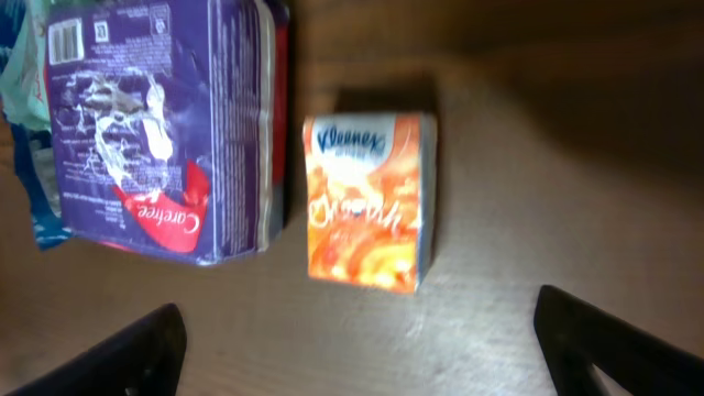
Prompt: By how much should the gripper move forward to bring its tips level with the packet at pixel <167, 66>?
A. 132 mm
B. 50 mm
C. 31 mm
D. 81 mm
Response: D

Prompt: What's the along-axis gap between the gripper tips and the barcode at pixel <64, 31>?
A. 115 mm
B. 70 mm
Response: A

Prompt: Report fingertip-to-orange box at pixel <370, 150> range.
A. 109 mm
B. 72 mm
Response: B

Prompt: aim check on the packet at pixel <167, 66>, tolerance 40 mm
A. Yes
B. No
Response: B

